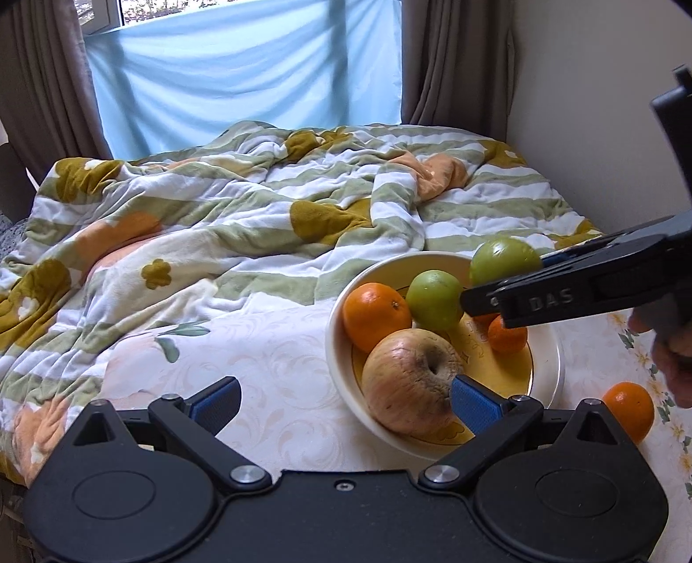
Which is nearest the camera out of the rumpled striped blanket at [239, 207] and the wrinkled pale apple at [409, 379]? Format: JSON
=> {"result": "wrinkled pale apple"}
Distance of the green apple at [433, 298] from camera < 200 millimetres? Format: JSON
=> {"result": false}
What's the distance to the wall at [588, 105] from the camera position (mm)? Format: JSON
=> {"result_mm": 699}
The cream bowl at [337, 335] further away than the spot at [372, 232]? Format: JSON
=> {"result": false}
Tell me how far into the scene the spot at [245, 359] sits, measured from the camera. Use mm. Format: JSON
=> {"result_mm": 272}
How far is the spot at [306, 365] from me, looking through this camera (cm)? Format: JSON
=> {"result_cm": 26.7}
